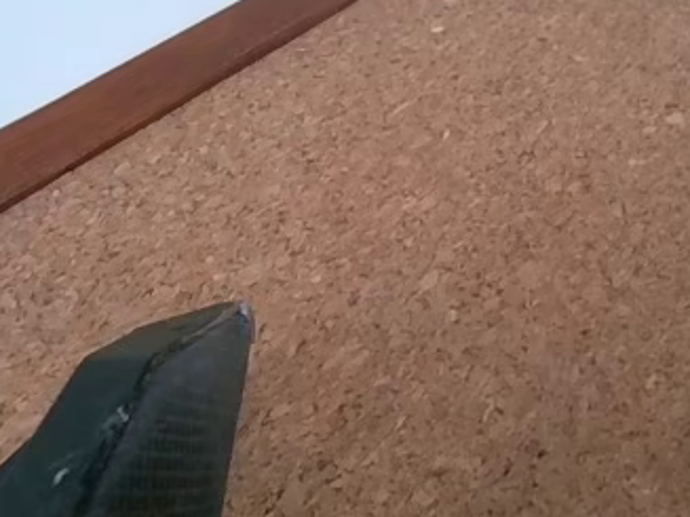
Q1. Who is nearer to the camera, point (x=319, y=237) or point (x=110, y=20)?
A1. point (x=319, y=237)

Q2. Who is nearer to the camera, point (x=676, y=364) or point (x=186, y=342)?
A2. point (x=186, y=342)

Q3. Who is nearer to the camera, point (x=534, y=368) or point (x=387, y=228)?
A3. point (x=534, y=368)

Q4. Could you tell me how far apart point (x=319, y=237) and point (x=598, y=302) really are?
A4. 5.1 centimetres

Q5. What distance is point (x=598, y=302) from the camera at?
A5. 13.9 centimetres

